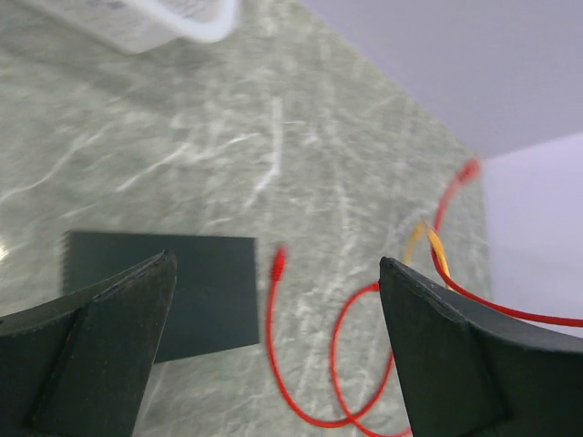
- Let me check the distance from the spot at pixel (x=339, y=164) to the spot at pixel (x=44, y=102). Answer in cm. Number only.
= 34.1
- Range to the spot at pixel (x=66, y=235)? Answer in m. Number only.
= 0.262
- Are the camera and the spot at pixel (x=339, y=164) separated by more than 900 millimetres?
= No
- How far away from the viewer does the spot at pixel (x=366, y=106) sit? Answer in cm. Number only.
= 56.6
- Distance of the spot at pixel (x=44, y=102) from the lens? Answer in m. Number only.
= 0.267
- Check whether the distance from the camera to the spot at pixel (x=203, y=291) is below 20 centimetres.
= No
